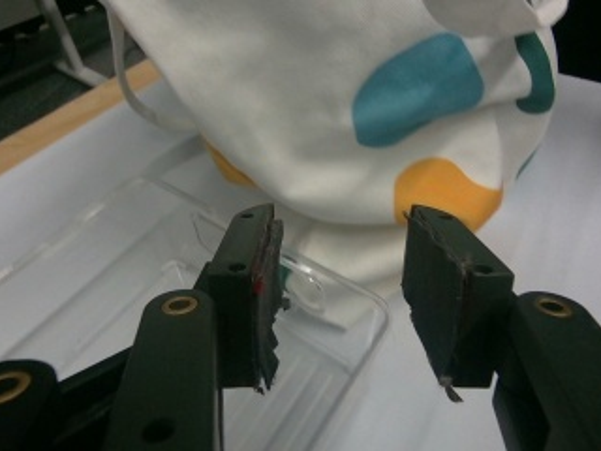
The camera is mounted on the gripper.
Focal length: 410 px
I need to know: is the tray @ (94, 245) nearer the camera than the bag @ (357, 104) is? no
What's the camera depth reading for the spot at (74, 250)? approx. 290 millimetres
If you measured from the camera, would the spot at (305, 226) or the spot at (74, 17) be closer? the spot at (305, 226)
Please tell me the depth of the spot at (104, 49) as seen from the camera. approx. 1797 millimetres
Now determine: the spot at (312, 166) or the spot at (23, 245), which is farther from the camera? the spot at (23, 245)
